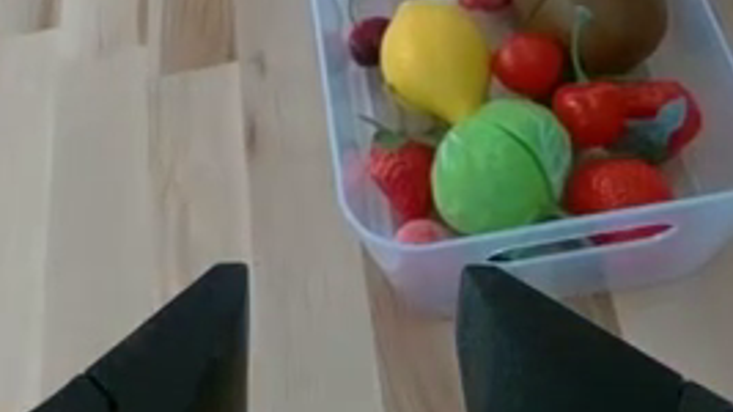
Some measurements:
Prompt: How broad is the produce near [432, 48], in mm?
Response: Just about 40 millimetres.

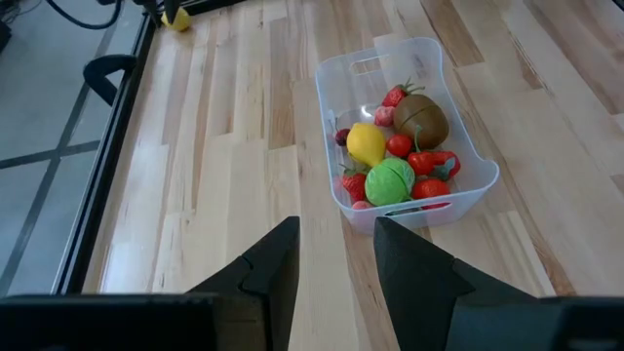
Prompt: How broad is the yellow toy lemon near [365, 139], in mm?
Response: Just about 44 millimetres.

